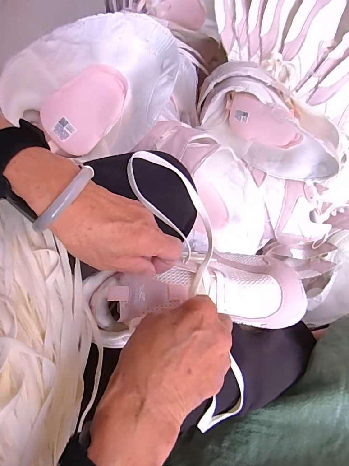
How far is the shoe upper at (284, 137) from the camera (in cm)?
47.6
